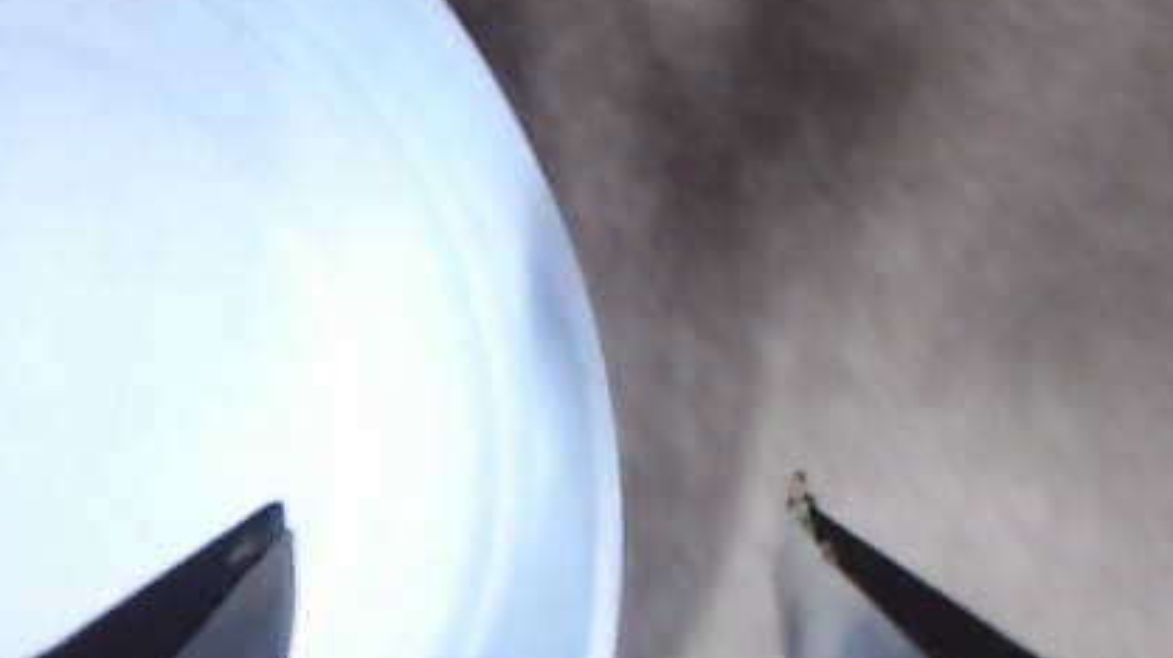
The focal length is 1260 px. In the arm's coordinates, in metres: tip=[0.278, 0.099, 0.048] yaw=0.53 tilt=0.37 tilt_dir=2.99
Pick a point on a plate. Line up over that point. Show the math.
Plate: pixel (85, 209)
Going straight down, the gripper lands at: (606, 458)
Gap right in the picture ≈ -0.079 m
Gap up in the picture ≈ 0.029 m
Picture right, in the arm's axes = (cos(yaw), sin(yaw)) = (cos(0.53), sin(0.53)) = (0.863, 0.506)
Picture up, in the arm's axes = (-sin(yaw), cos(yaw)) = (-0.506, 0.863)
Move = gap right · picture right + gap up · picture up = -0.079 · (0.863, 0.506) + 0.029 · (-0.506, 0.863) = (-0.083, -0.015) m
Target = tip + move = (0.278, 0.099) + (-0.083, -0.015) = (0.195, 0.084) m
Length of the move = √((-0.083)² + (-0.015)²) = 0.084 m
Lined up to begin with (within 0.02 m)? 0.084 ≥ 0.02, so no
